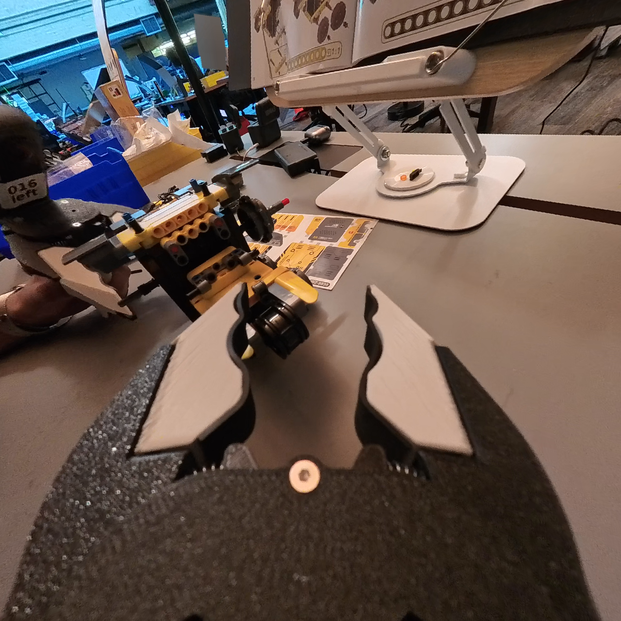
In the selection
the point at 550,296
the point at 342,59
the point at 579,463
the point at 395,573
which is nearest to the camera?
the point at 395,573

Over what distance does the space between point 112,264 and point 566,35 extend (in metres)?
0.29

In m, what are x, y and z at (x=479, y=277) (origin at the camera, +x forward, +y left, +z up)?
(0.221, -0.144, 0.028)

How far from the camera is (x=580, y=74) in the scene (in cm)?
224.7

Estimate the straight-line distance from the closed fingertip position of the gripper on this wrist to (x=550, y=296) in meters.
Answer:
0.18

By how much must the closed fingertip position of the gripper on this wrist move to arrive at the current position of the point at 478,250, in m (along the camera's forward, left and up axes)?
(0.090, -0.156, 0.041)

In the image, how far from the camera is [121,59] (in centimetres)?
429.2

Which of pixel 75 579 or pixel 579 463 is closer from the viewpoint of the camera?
pixel 75 579

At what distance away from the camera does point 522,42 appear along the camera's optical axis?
0.473ft

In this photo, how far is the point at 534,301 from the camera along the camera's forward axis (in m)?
0.19

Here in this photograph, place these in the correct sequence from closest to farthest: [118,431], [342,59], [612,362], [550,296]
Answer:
1. [118,431]
2. [612,362]
3. [550,296]
4. [342,59]

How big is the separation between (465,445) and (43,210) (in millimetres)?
379

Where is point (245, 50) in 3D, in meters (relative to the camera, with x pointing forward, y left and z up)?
(0.339, 0.084, 0.338)

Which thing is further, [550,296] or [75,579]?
[550,296]

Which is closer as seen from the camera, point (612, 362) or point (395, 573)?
point (395, 573)

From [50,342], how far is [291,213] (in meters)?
0.36

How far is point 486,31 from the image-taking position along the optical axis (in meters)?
0.15

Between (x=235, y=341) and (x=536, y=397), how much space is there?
17.5cm

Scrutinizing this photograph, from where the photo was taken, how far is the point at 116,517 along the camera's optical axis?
1.94 inches

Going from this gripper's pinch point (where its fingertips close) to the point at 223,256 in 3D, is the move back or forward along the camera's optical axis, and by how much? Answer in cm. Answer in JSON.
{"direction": "forward", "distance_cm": 2.5}

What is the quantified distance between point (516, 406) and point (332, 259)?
20.2 centimetres

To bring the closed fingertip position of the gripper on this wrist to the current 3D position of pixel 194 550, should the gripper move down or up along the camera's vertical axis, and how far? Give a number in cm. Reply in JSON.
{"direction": "down", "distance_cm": 5.4}

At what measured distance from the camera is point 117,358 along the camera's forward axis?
0.28 m

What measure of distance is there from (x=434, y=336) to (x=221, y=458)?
175 millimetres

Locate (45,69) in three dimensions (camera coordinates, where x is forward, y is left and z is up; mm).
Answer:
(4222, 4296, 3903)

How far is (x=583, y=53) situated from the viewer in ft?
8.14

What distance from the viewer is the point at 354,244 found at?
0.981 feet
